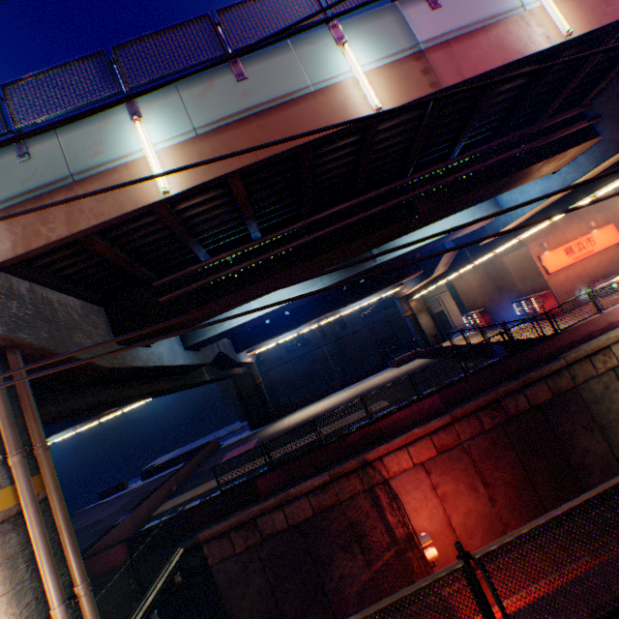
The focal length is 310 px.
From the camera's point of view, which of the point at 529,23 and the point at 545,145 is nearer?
the point at 529,23

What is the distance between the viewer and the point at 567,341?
14.9 meters

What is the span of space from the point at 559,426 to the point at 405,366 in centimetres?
1764

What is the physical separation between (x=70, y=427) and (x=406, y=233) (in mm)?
29875

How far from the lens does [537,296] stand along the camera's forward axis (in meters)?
23.8

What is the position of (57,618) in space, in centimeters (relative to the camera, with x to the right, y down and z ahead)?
(-418, 513, 514)

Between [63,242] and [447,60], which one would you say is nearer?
[63,242]

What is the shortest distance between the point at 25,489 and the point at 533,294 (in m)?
30.6

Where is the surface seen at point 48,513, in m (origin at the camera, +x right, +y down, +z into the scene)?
(-5.05, 3.95, 6.00)

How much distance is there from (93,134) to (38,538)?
25.9ft

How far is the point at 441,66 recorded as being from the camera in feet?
23.7

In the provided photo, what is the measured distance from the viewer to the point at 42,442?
20.0 ft

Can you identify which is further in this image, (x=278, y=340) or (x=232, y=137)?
(x=278, y=340)

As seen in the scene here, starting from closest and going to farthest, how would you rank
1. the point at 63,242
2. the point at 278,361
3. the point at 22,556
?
the point at 22,556
the point at 63,242
the point at 278,361

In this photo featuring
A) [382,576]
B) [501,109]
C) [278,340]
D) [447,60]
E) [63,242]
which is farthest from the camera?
[278,340]

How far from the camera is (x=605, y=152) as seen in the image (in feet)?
35.7

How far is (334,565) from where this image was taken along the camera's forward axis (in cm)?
1308

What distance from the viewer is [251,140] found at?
686 cm

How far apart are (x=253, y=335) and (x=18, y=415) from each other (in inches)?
791

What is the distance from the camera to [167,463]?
34.2 metres

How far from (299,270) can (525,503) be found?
46.6ft

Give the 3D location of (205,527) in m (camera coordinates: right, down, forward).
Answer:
(-4.44, 9.30, 13.20)

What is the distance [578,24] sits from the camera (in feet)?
24.5
